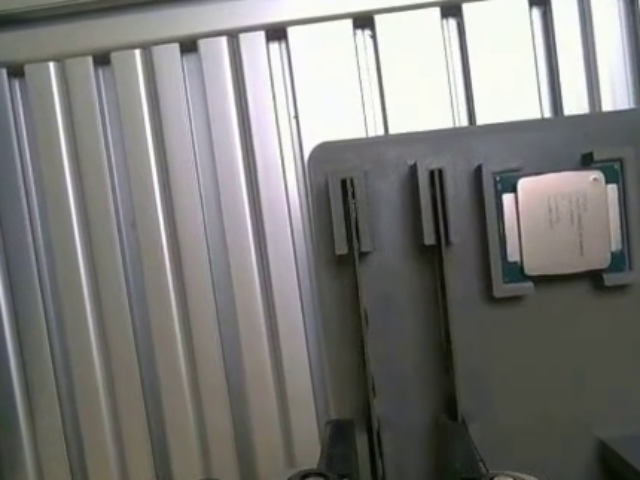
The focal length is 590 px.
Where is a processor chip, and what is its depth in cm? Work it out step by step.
Location: (563, 204)
Edge pixels: (562, 171), (571, 272)
Span in pixels = √((571 − 562)² + (272 − 171)²) = 101 px
Real span ≈ 4.2 cm
Distance from the camera = focal length × real span / span in pixels = 590 × 4.2 / 101 = 24.5 cm
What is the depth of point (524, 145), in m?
0.257
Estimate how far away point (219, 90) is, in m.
0.269
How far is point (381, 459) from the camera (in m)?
0.254
